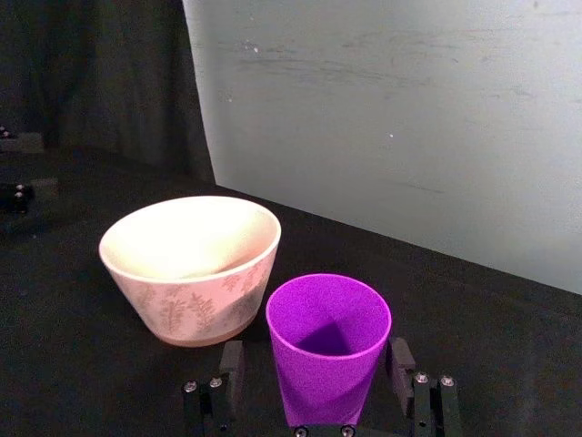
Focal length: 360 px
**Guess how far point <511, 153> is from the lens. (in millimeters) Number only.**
571

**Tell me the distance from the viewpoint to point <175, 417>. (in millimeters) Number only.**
222

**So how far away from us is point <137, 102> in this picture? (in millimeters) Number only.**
806

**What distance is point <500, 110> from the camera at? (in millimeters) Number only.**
558

